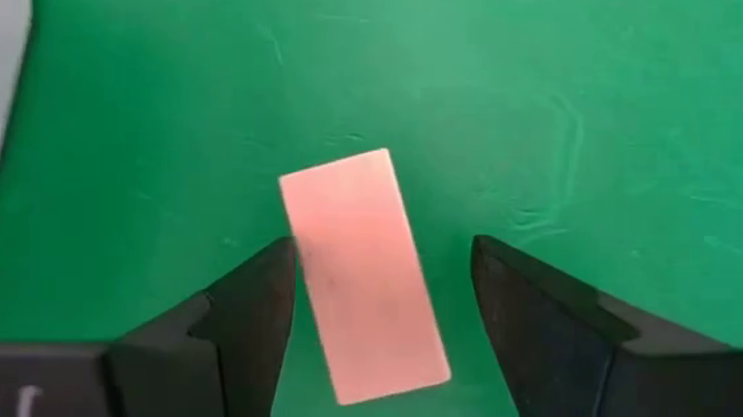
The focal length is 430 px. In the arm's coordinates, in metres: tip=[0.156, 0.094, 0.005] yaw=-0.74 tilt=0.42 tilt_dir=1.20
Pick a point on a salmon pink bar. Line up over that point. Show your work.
Salmon pink bar: at (364, 276)
Going straight down, the gripper lands at: (380, 251)
Error right in the image ≈ -0.004 m
Error up in the image ≈ -0.006 m
Image right, in the arm's axes = (cos(yaw), sin(yaw)) = (cos(-0.74), sin(-0.74)) = (0.738, -0.674)
Image up, in the arm's axes = (-sin(yaw), cos(yaw)) = (0.674, 0.738)
Move = error right * image right + error up * image up = -0.004 * (0.738, -0.674) + (-0.006) * (0.674, 0.738) = (-0.007, -0.002) m
Goal = tip + move = (0.156, 0.094) + (-0.007, -0.002) = (0.149, 0.092) m
Length of the move = sqrt((-0.007)^2 + (-0.002)^2) = 0.007 m
Lined up before moving (within 0.02 m)? 0.007 < 0.02, so yes
